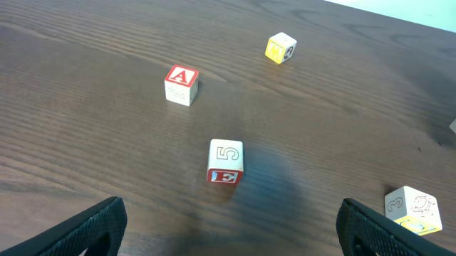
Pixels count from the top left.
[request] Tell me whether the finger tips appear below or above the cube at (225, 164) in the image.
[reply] The finger tips appear below the cube at (225, 164) in the image.
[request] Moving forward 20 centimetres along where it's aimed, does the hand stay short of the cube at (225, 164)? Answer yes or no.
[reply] No.
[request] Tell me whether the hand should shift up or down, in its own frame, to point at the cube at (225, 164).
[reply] In the gripper's own frame, pointing straight at the cube at (225, 164) requires the gripper to move down.
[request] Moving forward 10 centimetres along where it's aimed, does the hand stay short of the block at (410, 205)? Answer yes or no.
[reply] No.
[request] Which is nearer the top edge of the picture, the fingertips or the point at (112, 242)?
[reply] The fingertips are closer to the top edge than the point at (112, 242).
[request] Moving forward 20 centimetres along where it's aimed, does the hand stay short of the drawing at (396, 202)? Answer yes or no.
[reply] No.
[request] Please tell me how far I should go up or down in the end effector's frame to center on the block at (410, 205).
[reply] The up/down move of the end effector in its own frame that lines it up with the block at (410, 205) is 3.1 inches down.
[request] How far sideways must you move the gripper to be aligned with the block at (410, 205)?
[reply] Roughly 6.4 inches to the right for the block at (410, 205).
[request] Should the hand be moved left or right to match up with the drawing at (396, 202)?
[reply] Going by the photo, right.
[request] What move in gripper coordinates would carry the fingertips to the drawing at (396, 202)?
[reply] The fingertips will meet the drawing at (396, 202) after a gripper-frame move of 6.3 inches to the right, 3.4 inches down and 3.7 inches forward.
